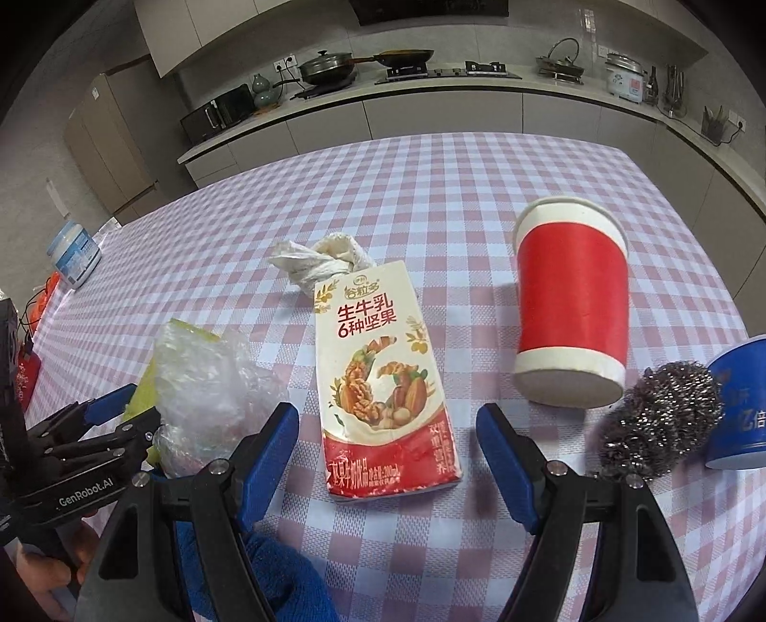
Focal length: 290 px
Were this image turned on its side counterclockwise, would the tissue wad be shown above or below the red paper cup? Return JSON. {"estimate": "below"}
Coming at the red paper cup from the same side as the tissue wad: is that the right or left in the camera image? Return JSON. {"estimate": "left"}
Would an on-camera flash light the tissue wad more strongly than the red paper cup? Return JSON. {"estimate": "no"}
Would the red paper cup lead if the red paper cup and the tissue wad got reeled in toward the camera together? Return JSON. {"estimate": "yes"}
